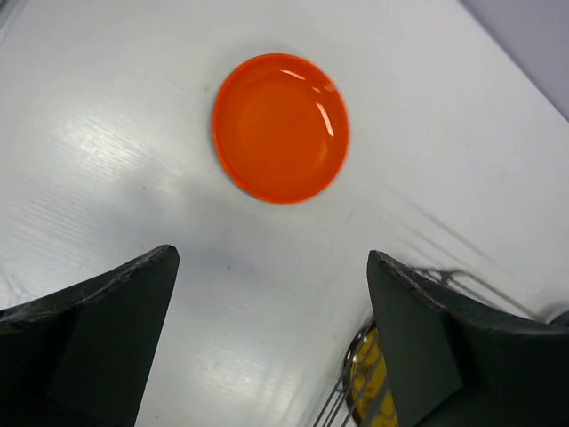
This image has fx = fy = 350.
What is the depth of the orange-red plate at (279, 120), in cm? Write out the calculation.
True size ≈ 15.4 cm
Opposite edges: (280, 53), (280, 202)
Size in pixels = 202 - 53 = 149 px
Depth = focal length * true size / size in pixels = 350 * 15.4 / 149 = 36.2 cm
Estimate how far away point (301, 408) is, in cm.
42.6
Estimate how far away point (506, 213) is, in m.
0.53
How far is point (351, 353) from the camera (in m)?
0.44
